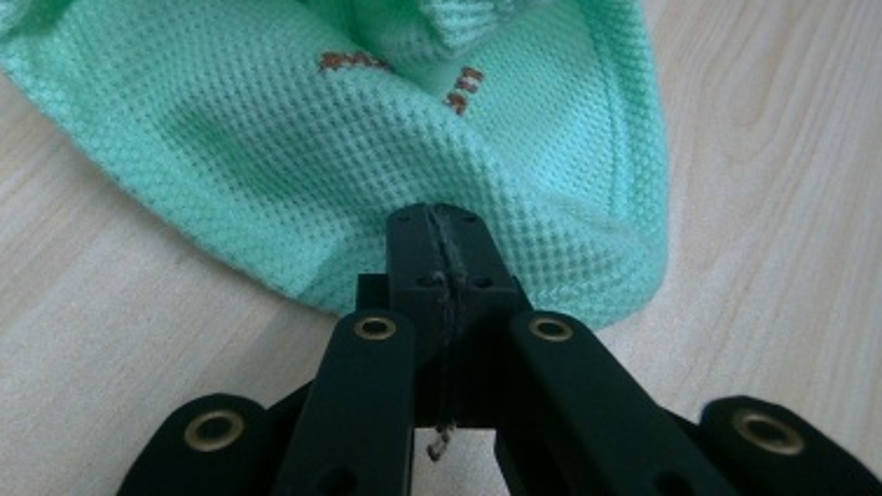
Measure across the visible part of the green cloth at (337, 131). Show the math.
Physical size ≈ 12.4 cm
Endpoints: (64, 131), (663, 131)
Apparent size = 663 - 64 = 599 px
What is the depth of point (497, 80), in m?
0.11
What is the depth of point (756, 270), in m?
0.13
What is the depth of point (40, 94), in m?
0.09
